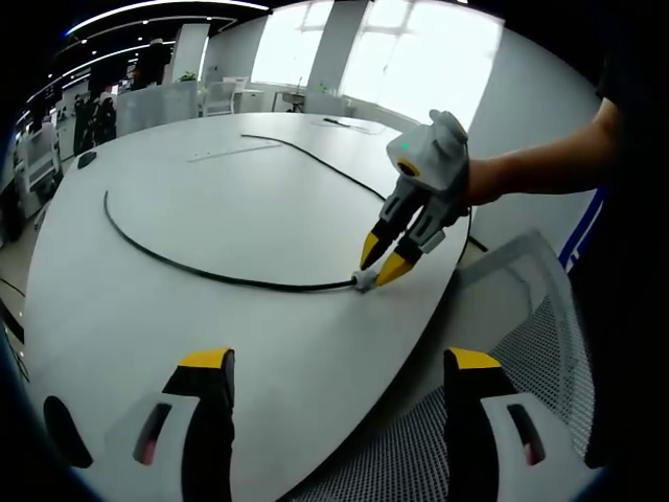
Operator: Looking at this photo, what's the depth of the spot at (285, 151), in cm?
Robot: 58.3 cm
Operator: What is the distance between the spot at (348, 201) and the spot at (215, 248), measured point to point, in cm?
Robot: 27.3 cm
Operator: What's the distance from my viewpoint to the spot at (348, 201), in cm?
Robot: 43.7 cm
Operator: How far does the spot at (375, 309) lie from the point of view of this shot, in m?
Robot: 0.257 m
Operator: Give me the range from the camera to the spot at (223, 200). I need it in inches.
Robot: 13.2 in
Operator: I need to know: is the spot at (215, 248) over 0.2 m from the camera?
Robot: yes
